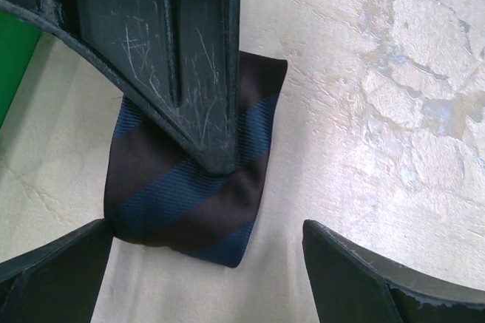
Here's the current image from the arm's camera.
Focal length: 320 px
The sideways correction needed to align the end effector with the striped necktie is 0.9 centimetres left.
